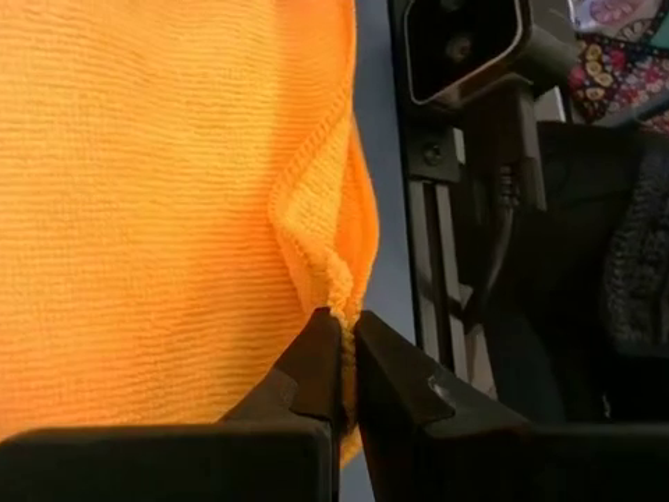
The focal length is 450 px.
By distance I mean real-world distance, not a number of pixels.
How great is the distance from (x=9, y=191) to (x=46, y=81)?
2.9cm

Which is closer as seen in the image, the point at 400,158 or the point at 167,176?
the point at 167,176

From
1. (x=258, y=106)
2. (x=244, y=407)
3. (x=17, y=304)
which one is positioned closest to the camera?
(x=244, y=407)

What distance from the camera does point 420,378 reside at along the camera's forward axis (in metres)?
0.072

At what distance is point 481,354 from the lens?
0.527 feet

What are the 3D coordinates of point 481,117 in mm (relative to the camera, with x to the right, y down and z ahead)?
(47, -43, 148)

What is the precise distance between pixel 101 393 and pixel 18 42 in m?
0.083

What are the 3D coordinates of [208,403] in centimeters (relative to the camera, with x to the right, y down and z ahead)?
(-2.9, 3.5, 10.1)

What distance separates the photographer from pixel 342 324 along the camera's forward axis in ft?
0.323

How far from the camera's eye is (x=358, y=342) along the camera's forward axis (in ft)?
0.293

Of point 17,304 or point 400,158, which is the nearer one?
point 17,304

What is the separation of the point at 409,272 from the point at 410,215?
2.0 centimetres

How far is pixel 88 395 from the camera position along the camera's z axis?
91mm

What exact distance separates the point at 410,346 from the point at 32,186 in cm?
8.8

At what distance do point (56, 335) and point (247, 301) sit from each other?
1.68 inches

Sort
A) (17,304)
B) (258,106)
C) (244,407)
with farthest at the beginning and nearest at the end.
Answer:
(258,106), (17,304), (244,407)

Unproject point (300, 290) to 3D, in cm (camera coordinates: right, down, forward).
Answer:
(-0.9, 1.0, 11.4)

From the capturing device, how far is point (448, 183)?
170mm

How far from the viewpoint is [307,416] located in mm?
60

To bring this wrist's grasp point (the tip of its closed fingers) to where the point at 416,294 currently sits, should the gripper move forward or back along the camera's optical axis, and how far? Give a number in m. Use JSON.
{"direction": "forward", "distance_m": 0.045}

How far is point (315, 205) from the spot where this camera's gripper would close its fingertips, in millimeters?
33

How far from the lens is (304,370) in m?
0.074

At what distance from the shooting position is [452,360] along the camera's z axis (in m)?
0.155

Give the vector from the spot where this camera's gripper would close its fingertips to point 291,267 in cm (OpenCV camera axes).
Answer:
(-1.3, -1.6, 0.4)

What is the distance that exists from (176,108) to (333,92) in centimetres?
4.7

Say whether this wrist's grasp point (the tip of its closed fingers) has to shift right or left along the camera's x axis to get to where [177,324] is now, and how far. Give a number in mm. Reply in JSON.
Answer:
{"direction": "left", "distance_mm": 39}

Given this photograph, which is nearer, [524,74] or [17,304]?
[17,304]
